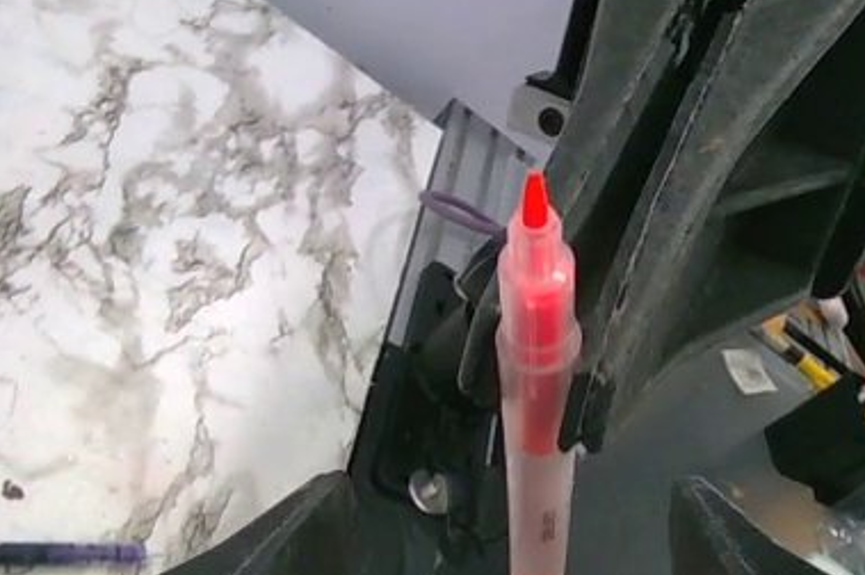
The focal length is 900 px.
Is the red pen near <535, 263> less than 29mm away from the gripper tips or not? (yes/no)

no

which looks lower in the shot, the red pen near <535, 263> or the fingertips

the fingertips

